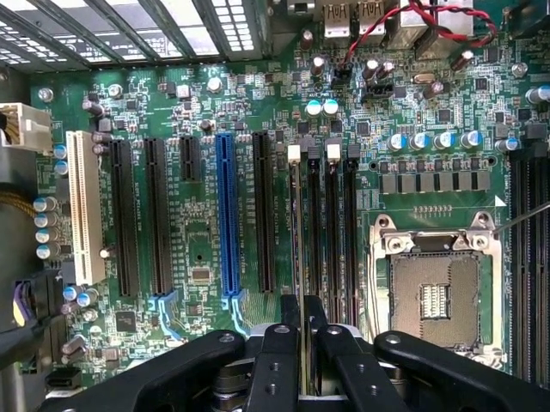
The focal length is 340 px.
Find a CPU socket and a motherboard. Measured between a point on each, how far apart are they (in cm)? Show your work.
CPU socket: pixel (443, 291), depth ≈ 19.3 cm
Motherboard: pixel (198, 224), depth ≈ 19.9 cm
Difference in the image plane ≈ 14.7 cm
Depth difference = 19.9 - 19.3 = 0.6 cm
Distance = sqrt(difference in the image plane^2 + depth difference^2) = sqrt(14.7^2 + 0.6^2) = 14.7 cm
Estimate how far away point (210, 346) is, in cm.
9.9
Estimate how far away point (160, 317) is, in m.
0.186
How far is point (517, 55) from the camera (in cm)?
18.7
